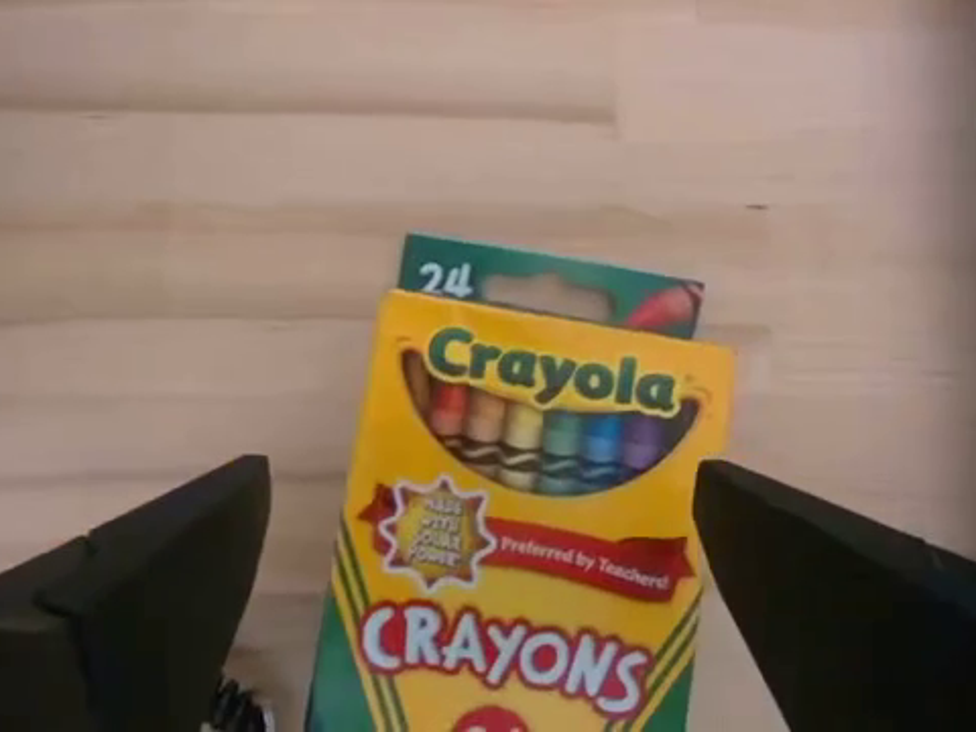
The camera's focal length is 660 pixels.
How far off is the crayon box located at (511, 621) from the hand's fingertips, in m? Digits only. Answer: 0.031
